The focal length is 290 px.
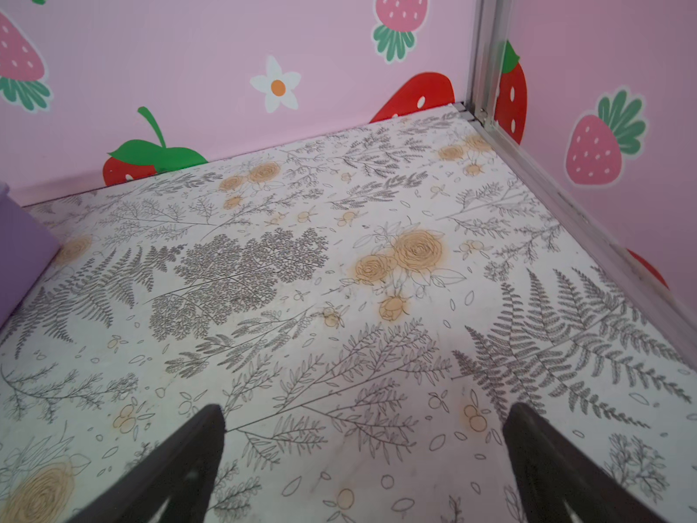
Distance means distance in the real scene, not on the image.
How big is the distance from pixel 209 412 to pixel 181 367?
149 mm

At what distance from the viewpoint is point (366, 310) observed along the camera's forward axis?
216 mm

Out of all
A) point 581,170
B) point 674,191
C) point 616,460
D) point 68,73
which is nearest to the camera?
point 616,460

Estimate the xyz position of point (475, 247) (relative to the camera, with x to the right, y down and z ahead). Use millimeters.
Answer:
(103, -11, 231)

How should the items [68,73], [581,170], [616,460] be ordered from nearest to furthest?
[616,460], [581,170], [68,73]

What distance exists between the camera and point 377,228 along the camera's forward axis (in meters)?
0.267

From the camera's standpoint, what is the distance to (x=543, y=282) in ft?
0.658

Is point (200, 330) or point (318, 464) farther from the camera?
point (200, 330)

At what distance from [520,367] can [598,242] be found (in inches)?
7.07

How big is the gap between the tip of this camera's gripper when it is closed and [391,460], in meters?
0.082

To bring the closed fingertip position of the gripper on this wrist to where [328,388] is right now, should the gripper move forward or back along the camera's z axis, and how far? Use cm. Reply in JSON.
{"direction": "forward", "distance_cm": 9.1}

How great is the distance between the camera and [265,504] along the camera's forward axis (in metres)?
0.157

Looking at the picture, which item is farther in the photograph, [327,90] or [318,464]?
[327,90]

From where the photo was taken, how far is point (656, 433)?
5.48 inches

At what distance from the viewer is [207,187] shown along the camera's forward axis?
1.192ft

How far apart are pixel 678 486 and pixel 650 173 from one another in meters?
0.200

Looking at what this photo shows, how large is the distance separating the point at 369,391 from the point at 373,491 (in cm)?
4.6

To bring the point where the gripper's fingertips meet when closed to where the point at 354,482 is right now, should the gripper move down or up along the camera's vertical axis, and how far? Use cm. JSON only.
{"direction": "down", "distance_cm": 5.9}

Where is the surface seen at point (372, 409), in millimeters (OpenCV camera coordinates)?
(15, 81, 173)

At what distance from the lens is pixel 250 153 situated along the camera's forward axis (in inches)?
17.30

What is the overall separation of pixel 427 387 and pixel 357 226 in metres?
0.146

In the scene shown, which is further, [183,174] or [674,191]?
[183,174]

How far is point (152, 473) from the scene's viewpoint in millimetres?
70

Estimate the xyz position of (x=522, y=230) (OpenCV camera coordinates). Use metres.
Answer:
(0.144, -0.024, 0.232)

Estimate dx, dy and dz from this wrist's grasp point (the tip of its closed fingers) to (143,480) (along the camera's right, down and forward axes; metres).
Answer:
(-0.050, -0.003, -0.027)

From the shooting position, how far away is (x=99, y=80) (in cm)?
36.2

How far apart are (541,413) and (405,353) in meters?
0.079
